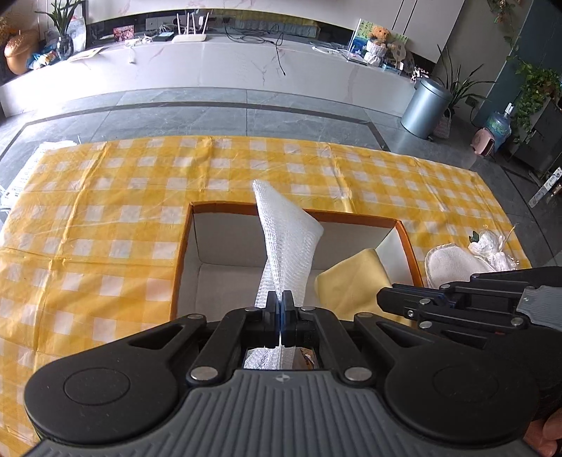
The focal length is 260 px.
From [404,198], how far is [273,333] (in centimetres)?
44.9

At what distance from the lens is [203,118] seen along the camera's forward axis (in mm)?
1182

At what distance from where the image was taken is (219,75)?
52.27 inches

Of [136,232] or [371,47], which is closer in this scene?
[136,232]

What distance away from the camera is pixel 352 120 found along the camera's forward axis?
145.1 cm

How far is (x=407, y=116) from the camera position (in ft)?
5.040

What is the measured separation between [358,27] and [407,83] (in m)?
0.517

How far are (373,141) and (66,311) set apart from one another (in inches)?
59.15

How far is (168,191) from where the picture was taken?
365 mm

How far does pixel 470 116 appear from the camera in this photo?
1.922 m

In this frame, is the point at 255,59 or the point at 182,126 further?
the point at 255,59

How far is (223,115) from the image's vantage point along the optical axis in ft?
4.016

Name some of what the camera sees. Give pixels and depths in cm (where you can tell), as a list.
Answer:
- grey bin (425,105): 138.4 cm
- white bubble-wrap sheet (286,239): 15.2 cm
- yellow checked tablecloth (105,211): 32.5 cm
- cloth (355,281): 20.1 cm
- orange-rimmed cardboard box (186,252)

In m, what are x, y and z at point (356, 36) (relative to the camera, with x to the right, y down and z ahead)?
(0.507, -1.343, 1.341)

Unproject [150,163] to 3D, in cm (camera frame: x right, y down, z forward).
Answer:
(-22.1, -12.1, 39.2)

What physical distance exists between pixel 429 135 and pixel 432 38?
2.660 ft

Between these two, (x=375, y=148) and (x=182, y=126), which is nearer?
(x=182, y=126)

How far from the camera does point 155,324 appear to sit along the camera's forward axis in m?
0.258
